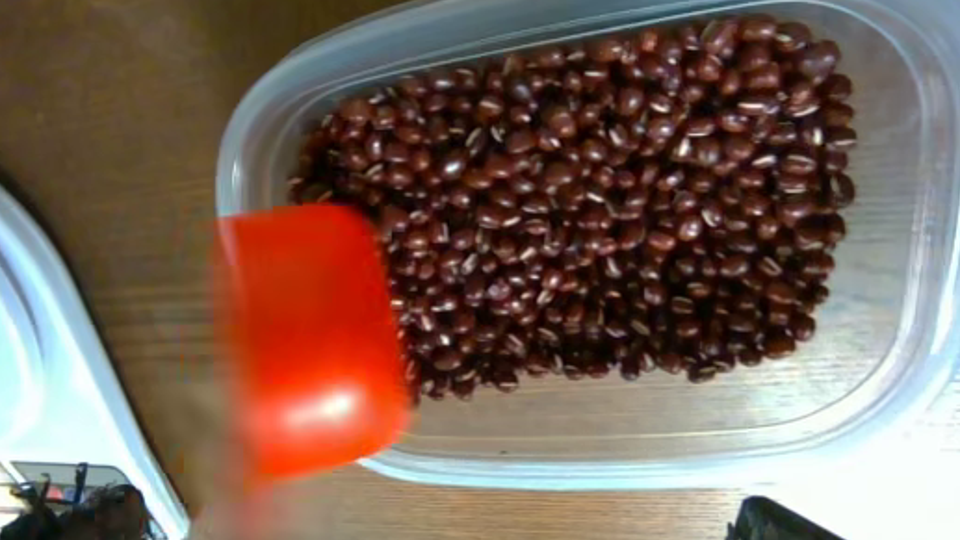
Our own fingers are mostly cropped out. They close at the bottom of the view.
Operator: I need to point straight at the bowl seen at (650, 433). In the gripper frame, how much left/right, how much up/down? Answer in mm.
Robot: 78 mm to the right, then 72 mm down
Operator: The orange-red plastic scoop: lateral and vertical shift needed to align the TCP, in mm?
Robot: 30 mm to the left, then 1 mm up
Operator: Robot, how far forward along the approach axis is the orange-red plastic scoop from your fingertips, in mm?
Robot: about 28 mm
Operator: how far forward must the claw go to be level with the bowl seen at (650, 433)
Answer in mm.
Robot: about 119 mm
